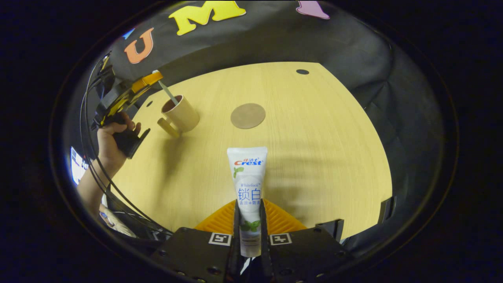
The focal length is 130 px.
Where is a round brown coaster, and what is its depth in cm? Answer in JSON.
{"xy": [247, 116], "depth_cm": 32.7}
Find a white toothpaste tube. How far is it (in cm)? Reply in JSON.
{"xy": [248, 177], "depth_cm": 13.6}
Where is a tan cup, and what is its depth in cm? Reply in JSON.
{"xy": [182, 113], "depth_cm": 29.7}
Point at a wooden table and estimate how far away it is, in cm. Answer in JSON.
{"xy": [314, 129], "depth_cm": 27.4}
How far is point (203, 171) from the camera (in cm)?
28.2
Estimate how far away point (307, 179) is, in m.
0.229
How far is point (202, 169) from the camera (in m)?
0.285
